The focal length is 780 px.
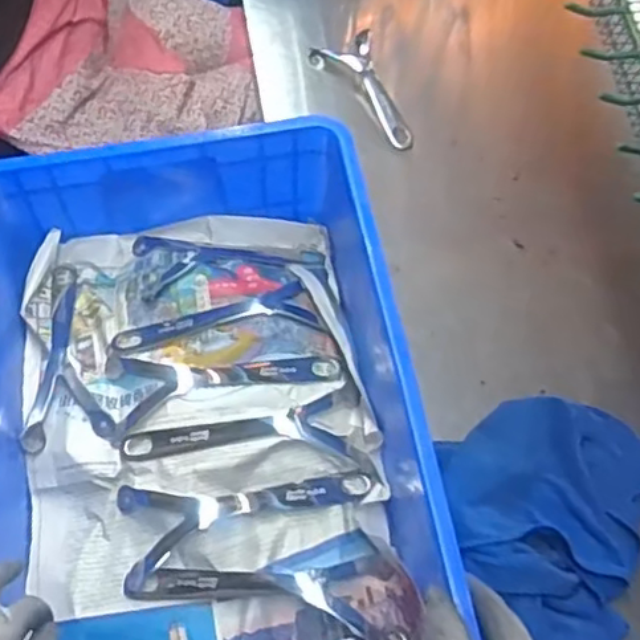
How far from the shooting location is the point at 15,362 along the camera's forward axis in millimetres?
719

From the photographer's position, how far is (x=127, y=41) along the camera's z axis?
3.179 feet

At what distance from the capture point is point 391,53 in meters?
1.24

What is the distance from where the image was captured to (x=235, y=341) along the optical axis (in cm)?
72.6

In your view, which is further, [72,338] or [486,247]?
[486,247]

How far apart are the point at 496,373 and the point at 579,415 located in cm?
8.9

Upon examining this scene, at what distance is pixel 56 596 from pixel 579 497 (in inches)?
18.94

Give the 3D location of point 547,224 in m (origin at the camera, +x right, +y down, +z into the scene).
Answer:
(0.263, -0.112, 0.948)

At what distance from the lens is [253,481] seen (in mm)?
674

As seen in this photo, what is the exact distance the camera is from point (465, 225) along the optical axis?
929mm

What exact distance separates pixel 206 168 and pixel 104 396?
0.772ft

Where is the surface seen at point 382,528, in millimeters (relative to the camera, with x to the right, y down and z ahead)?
(50, 175, 666)

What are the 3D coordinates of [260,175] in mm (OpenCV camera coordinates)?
(-59, -140, 748)

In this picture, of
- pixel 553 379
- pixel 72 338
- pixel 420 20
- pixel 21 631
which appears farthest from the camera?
pixel 420 20

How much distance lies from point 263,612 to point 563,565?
286 mm

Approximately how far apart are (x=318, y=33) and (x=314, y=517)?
2.649ft

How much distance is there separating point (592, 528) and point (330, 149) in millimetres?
420

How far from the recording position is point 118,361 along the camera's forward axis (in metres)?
0.72

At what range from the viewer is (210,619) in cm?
61.9

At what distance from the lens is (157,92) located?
0.94 metres

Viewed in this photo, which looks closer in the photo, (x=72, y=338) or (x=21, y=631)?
(x=21, y=631)

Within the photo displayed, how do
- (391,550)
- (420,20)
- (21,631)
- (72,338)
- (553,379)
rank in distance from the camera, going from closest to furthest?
(21,631) < (391,550) < (72,338) < (553,379) < (420,20)

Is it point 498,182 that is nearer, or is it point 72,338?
point 72,338
